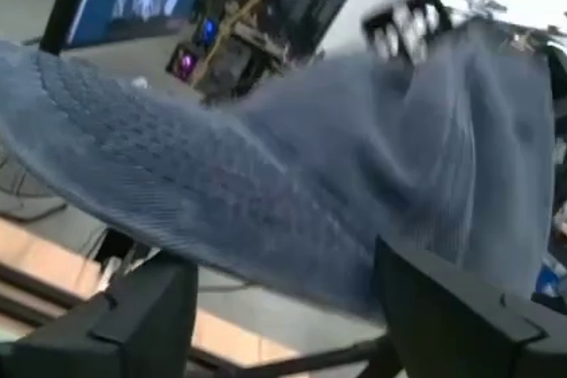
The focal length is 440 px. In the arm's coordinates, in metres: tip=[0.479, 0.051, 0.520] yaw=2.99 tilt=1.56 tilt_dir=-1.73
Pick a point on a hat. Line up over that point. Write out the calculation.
Hat: pixel (370, 148)
Where the gripper would land: (284, 249)
Offset right in the image ≈ 0.015 m
Offset up in the image ≈ 0.027 m
Image right, in the arm's axes = (cos(yaw), sin(yaw)) = (cos(2.99), sin(2.99)) = (-0.989, 0.151)
Image up, in the arm's axes = (-sin(yaw), cos(yaw)) = (-0.151, -0.989)
Move = offset right × image right + offset up × image up = 0.015 × (-0.989, 0.151) + 0.027 × (-0.151, -0.989) = (-0.019, -0.024) m
New position = tip + move = (0.479, 0.051) + (-0.019, -0.024) = (0.460, 0.027) m
Length of the move = √((-0.019)² + (-0.024)²) = 0.031 m
Lined up before moving (within 0.02 m)? 0.031 ≥ 0.02, so no
